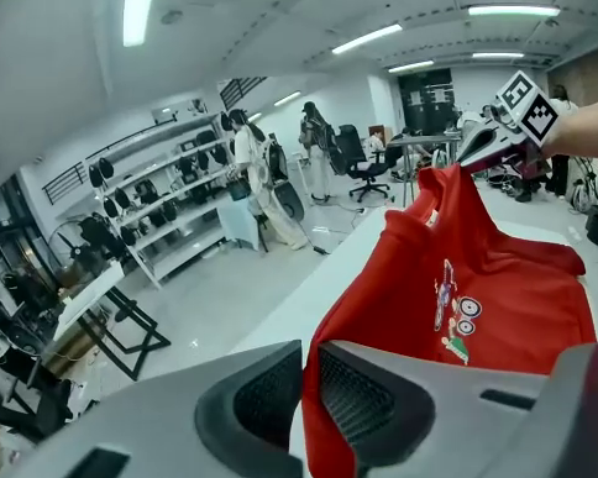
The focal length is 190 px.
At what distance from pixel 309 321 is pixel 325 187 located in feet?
9.896

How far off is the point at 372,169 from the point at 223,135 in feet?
7.326

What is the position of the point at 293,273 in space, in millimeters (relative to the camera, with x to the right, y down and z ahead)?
(-53, 325, 1733)

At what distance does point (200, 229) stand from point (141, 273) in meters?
1.365

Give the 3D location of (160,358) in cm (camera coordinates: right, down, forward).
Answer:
(-118.6, 99.0, 119.3)

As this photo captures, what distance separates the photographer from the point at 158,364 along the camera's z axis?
1142mm

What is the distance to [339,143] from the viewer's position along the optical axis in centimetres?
260.9

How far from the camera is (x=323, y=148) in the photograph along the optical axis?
272.8 cm

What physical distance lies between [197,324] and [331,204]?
245.0 cm

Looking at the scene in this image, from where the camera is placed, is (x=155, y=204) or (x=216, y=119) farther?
(x=216, y=119)

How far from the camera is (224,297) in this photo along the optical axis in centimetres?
171.3

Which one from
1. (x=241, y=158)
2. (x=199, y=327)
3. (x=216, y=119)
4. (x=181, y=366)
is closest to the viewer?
(x=181, y=366)

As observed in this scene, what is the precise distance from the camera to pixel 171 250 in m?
2.844

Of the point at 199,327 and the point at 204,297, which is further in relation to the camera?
the point at 204,297

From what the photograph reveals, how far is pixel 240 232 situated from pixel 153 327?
4.605 feet

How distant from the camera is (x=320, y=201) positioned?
3185 mm

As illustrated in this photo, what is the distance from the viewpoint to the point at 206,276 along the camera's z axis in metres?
2.150

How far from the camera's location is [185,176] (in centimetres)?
231.7

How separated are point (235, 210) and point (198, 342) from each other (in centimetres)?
136.3

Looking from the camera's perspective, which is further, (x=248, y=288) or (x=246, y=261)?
(x=246, y=261)

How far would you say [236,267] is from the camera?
211.5cm

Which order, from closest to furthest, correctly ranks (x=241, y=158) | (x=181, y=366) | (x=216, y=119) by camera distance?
(x=181, y=366)
(x=241, y=158)
(x=216, y=119)

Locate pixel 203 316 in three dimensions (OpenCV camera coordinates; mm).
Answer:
(-890, 709, 1539)
